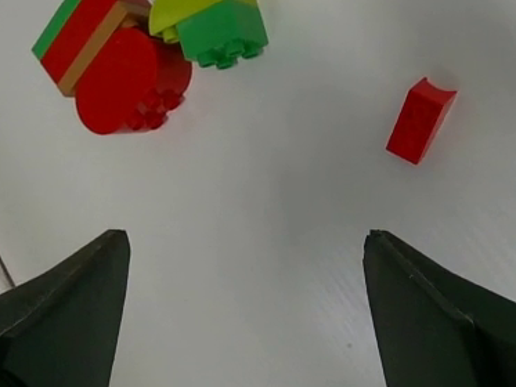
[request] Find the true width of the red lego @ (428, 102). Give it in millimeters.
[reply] 17 millimeters
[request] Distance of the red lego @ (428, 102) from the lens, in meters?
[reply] 0.23 meters
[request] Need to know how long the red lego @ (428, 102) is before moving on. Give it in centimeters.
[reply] 3 centimeters
